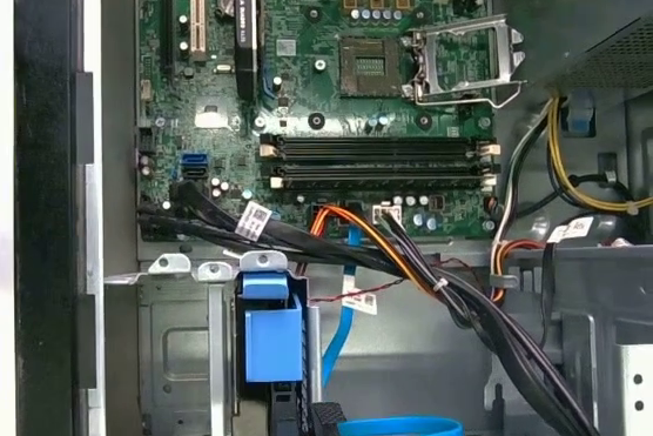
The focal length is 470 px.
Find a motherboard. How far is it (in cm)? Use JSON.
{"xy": [283, 87], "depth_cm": 31.8}
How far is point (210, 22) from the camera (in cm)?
31.3
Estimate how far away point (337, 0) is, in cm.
32.3
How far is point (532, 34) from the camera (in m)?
0.290
